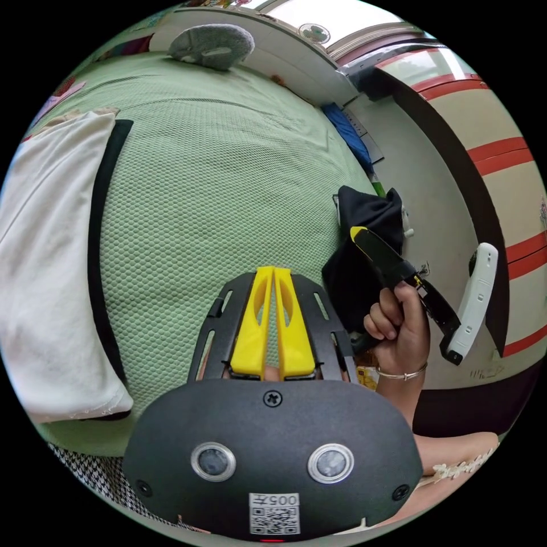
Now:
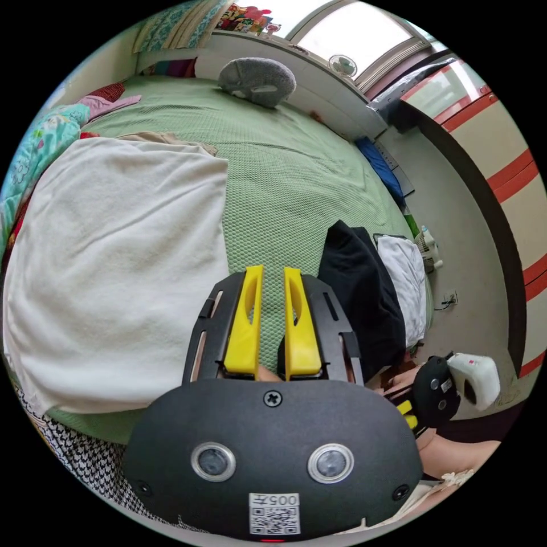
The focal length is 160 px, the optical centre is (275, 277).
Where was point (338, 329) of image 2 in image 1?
moved
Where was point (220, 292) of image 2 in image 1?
moved
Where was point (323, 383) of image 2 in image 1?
on the gripper
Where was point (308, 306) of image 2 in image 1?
moved
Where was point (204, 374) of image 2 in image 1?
on the gripper
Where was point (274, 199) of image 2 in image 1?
[192, 153]
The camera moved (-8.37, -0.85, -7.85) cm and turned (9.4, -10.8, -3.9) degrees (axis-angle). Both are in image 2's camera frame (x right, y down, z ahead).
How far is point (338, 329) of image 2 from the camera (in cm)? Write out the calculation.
Match in image 1: it moved, so can't triangulate
Estimated depth ≈ 7.7 cm
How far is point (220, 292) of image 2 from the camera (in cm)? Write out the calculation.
Match in image 1: it moved, so can't triangulate
Estimated depth ≈ 9.7 cm
